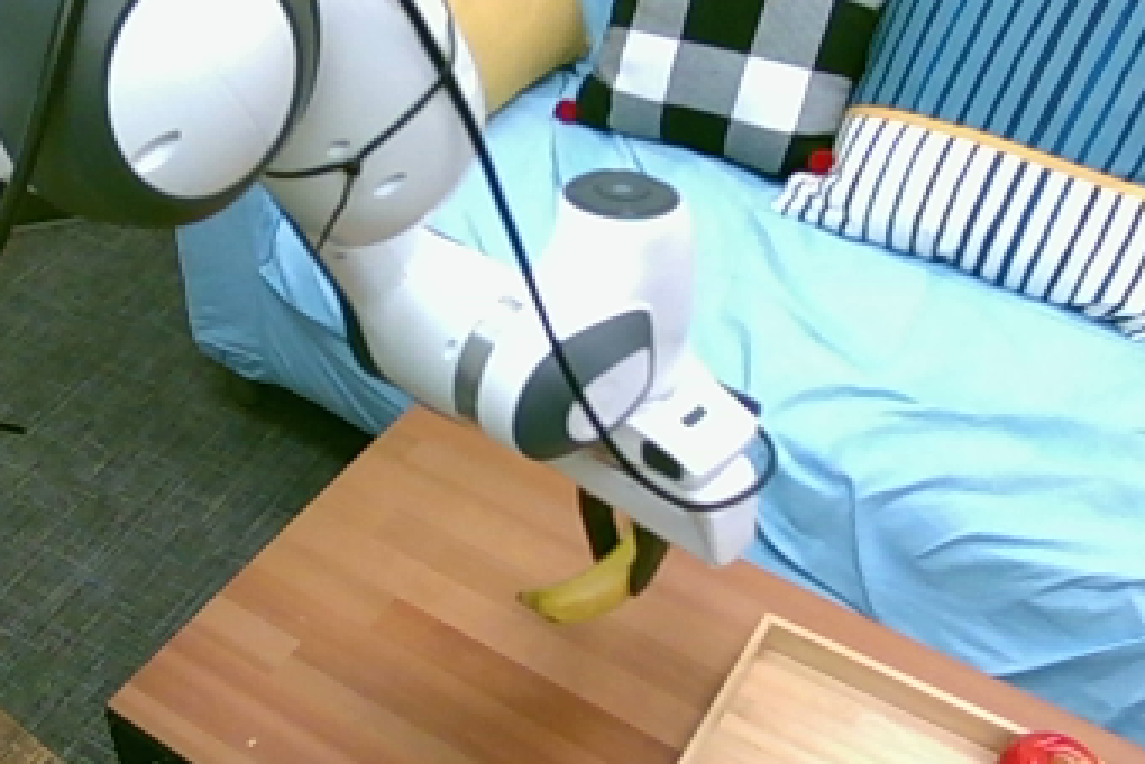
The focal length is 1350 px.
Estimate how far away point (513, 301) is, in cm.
78.3
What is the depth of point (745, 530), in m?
0.896
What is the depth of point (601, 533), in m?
1.015
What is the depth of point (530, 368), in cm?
75.8
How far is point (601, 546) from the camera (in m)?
1.026
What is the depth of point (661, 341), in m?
0.788
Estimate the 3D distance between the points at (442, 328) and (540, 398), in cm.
7.8
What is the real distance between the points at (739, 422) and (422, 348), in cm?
21.7
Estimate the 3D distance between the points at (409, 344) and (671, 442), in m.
0.182
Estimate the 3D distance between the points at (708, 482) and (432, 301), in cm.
21.8
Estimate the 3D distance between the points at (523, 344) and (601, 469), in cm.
21.2
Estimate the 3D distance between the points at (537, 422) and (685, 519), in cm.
19.1
